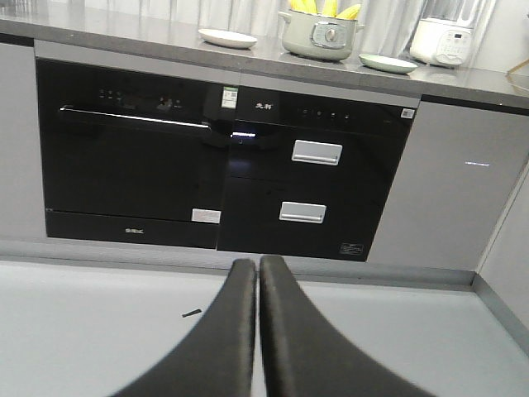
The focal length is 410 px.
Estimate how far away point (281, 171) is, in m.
1.450
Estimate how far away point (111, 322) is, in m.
1.374
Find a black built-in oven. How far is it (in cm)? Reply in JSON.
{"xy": [315, 159], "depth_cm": 143.8}
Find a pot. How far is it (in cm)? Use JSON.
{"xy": [316, 36], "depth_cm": 141.2}
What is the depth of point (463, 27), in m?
1.639
